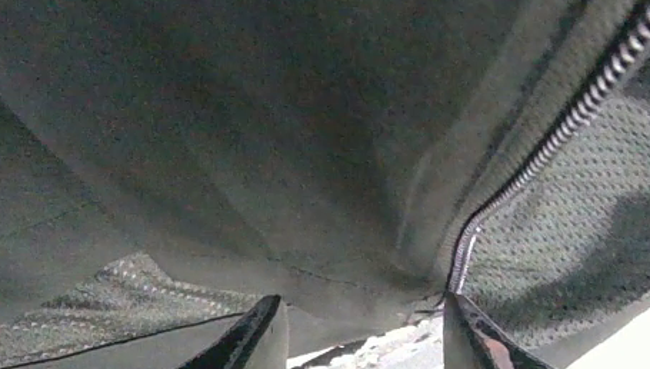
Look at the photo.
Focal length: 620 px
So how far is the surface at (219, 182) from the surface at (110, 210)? Roughly 0.030 m.
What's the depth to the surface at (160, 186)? I'd say 0.149 m.
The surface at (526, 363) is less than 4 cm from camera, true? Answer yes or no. no
